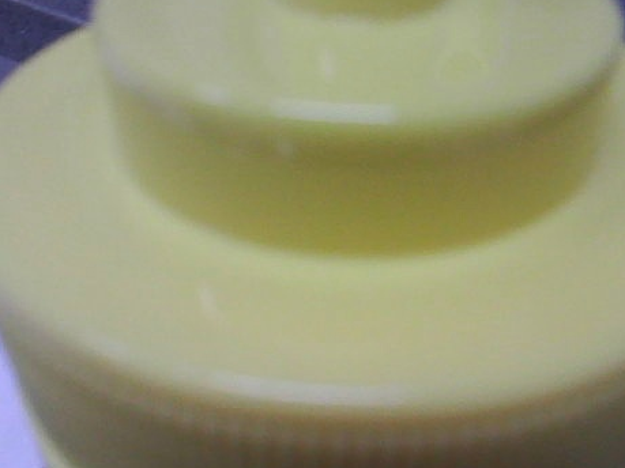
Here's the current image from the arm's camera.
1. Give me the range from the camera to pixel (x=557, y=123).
12.5 centimetres
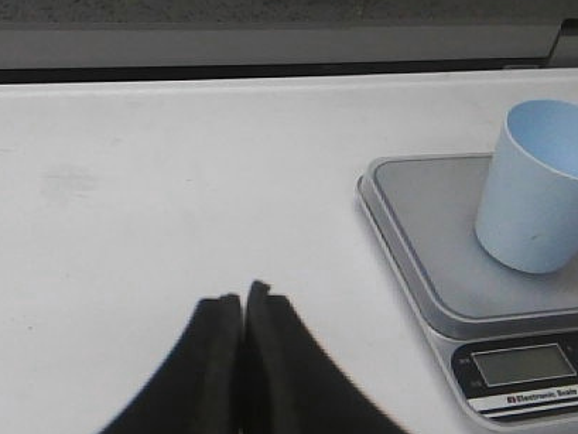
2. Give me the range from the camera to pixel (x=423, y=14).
58.0 centimetres
